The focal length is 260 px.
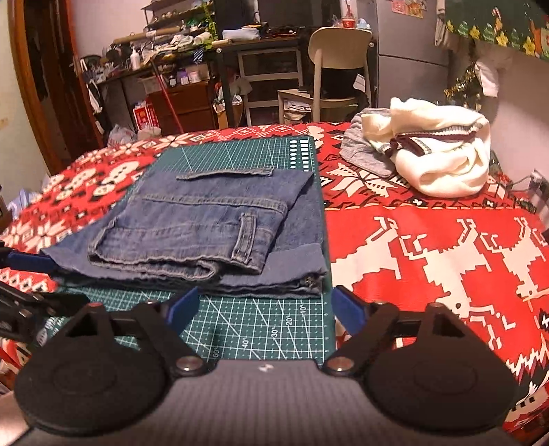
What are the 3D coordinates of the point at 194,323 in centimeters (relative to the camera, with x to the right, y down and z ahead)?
(-6.2, 7.9, 18.6)

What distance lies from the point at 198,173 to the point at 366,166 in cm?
23.0

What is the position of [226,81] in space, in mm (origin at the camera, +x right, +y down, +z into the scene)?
(-294, -899, 1436)

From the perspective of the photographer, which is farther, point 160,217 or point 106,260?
point 160,217

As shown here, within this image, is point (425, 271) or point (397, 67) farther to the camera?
point (397, 67)

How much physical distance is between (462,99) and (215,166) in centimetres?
142.0

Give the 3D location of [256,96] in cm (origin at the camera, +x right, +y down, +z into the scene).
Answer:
(-12.6, -96.1, 178.4)

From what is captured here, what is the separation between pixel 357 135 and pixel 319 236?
0.753ft

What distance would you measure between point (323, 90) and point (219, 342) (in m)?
1.078

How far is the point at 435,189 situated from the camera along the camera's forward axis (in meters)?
0.276

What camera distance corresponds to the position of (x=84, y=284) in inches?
8.45

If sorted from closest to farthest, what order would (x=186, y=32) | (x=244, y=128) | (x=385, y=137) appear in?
(x=385, y=137), (x=244, y=128), (x=186, y=32)

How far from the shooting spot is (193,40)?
140.5 centimetres

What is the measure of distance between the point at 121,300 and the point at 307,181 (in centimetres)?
23.4

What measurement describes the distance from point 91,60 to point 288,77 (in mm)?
1749

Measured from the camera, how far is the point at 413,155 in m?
0.292

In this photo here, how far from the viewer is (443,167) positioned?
27.2 cm

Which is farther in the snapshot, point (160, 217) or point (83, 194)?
point (83, 194)

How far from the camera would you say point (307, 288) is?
0.191 meters

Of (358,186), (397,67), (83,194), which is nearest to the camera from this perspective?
(358,186)

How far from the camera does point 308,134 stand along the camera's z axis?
476 millimetres

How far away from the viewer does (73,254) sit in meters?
0.224

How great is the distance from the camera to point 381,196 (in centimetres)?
30.0
